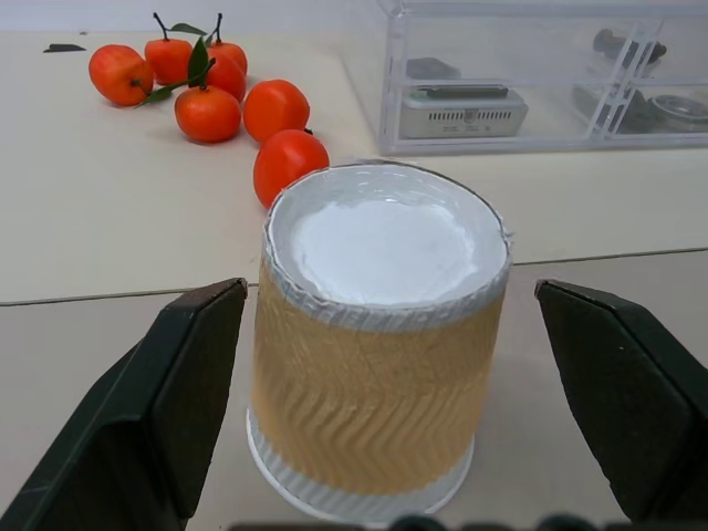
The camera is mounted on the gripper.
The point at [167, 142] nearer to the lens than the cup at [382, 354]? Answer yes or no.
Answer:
No
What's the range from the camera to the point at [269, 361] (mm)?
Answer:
Roughly 102 millimetres from the viewpoint.
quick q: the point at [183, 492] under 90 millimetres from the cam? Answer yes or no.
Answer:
Yes
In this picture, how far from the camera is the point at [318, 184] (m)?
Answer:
That's 0.108 metres.
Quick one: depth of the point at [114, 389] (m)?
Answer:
That's 0.061 metres.
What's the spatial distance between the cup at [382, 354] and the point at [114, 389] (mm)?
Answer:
About 47 millimetres apart.
